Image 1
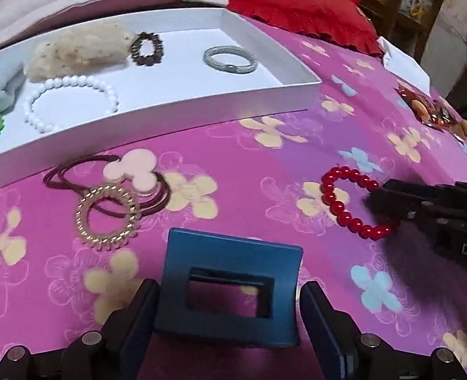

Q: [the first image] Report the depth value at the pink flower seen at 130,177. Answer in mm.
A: Depth: 162 millimetres.
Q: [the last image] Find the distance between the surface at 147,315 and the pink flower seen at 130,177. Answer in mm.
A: Somewhere around 97 millimetres.
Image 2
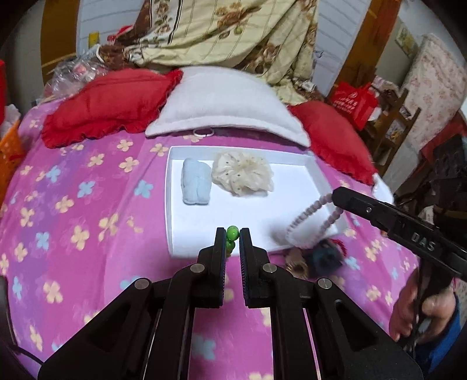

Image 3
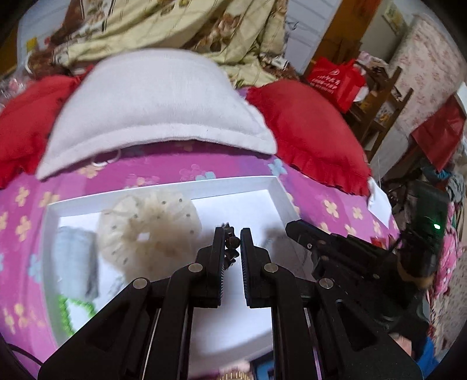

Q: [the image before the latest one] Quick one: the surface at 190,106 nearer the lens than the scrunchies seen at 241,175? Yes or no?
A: No.
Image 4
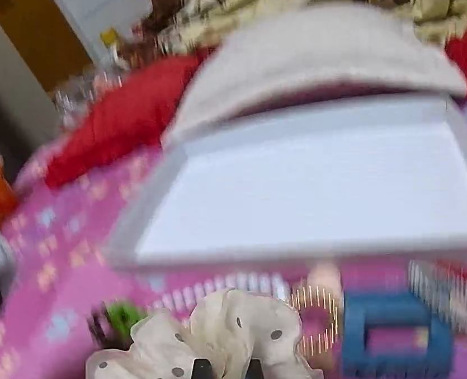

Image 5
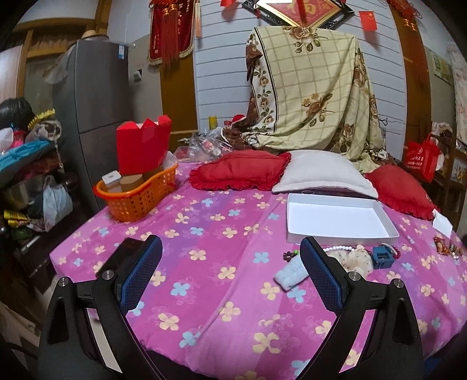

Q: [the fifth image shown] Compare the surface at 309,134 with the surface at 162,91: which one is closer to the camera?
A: The surface at 309,134 is nearer.
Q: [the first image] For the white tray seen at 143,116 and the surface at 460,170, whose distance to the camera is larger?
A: It would be the surface at 460,170.
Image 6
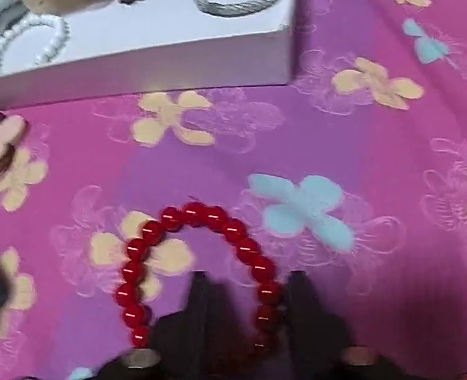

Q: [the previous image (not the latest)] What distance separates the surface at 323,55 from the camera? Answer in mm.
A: The depth is 787 millimetres.
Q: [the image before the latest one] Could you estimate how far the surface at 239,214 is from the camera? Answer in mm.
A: It's 539 millimetres away.
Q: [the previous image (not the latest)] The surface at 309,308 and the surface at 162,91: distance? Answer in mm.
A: About 1667 millimetres apart.
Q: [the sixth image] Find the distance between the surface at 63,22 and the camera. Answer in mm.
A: It's roughly 267 millimetres from the lens.
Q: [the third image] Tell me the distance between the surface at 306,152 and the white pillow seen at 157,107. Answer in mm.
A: They're about 291 millimetres apart.
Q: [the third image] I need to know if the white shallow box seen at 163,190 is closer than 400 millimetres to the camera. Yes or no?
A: Yes.
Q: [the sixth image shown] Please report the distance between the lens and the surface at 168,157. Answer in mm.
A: 171 millimetres, roughly.
